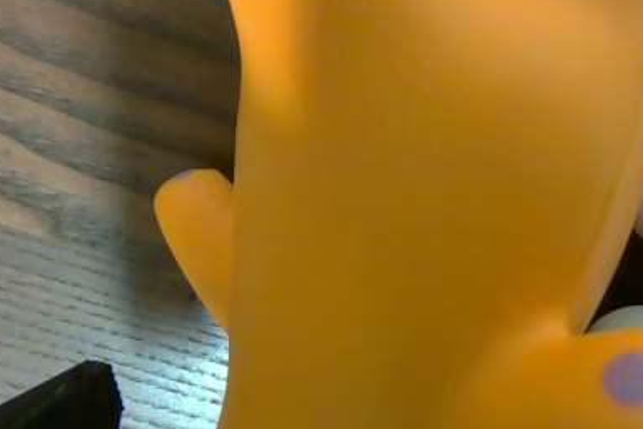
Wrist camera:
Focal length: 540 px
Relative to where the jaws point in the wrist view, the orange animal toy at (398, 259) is 33 mm up.
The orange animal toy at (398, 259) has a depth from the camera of 73 mm.
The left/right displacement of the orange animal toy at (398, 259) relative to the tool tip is 5 mm to the right.
